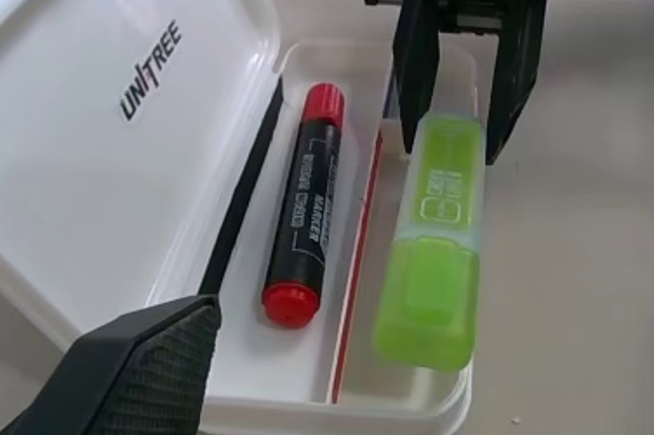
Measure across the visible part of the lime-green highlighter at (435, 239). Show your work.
Real size ≈ 2.2 cm
Endpoints: (395, 232), (477, 248)
Apparent size = √((477 - 395)² + (248 - 232)²) = 84 px
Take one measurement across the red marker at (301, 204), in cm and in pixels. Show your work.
Real size ≈ 1.7 cm
Endpoints: (283, 202), (331, 209)
Apparent size = √((331 - 283)² + (209 - 202)²) = 49 px
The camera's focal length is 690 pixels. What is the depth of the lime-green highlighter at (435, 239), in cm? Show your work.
Depth = focal length · real size / apparent size = 690 · 2.2 / 84 = 18.1 cm
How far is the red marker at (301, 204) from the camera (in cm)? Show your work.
Depth = focal length · real size / apparent size = 690 · 1.7 / 49 = 23.9 cm
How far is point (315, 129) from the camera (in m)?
0.269
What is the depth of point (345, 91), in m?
0.302
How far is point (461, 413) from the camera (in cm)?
18.9
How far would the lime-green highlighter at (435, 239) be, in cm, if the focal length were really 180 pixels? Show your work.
Depth = focal length · real size / apparent size = 180 · 2.2 / 84 = 4.7 cm
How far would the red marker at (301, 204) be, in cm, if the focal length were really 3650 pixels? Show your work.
Depth = focal length · real size / apparent size = 3650 · 1.7 / 49 = 126.6 cm
